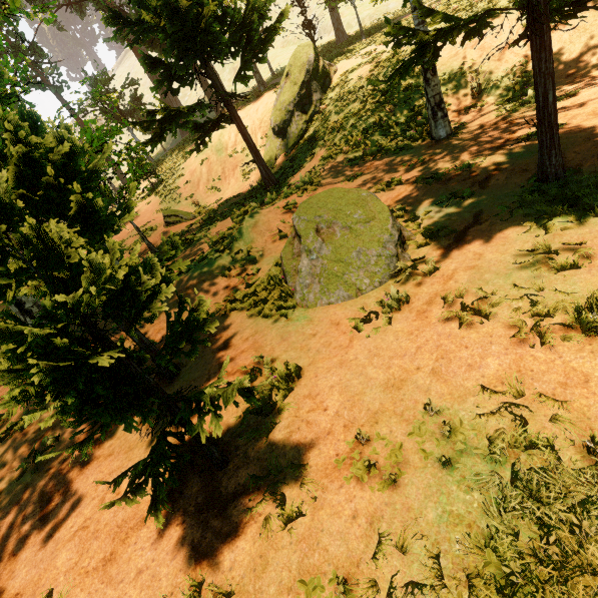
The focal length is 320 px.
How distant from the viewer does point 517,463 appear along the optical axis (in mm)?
2691

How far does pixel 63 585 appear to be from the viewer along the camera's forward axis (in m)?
3.66

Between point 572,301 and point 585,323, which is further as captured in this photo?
point 572,301

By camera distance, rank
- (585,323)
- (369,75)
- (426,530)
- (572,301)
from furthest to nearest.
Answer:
(369,75), (572,301), (585,323), (426,530)

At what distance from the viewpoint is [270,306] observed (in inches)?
262

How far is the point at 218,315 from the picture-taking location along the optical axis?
7595mm

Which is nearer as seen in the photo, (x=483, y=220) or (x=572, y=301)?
(x=572, y=301)

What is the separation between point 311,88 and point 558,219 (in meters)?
16.1

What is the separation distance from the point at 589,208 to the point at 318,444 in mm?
5349

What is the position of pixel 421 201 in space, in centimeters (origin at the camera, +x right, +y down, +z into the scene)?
(295, -235, 767)

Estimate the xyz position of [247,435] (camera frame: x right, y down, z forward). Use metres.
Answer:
(-0.66, 1.76, 4.18)

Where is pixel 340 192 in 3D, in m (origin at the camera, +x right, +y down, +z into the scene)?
(0.90, -2.33, 6.98)

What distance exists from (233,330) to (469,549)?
5190 mm

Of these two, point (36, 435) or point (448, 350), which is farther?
point (36, 435)

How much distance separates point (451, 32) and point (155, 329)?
869 centimetres

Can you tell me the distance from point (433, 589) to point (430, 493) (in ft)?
2.15

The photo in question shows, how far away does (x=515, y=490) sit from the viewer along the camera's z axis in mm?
2537

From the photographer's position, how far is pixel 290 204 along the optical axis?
1007 cm

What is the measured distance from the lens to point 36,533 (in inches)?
181

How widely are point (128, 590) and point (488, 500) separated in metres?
3.54

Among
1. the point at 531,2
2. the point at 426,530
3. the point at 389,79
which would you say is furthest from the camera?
the point at 389,79

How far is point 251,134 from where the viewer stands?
21.3 m

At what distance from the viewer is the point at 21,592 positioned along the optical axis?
153 inches
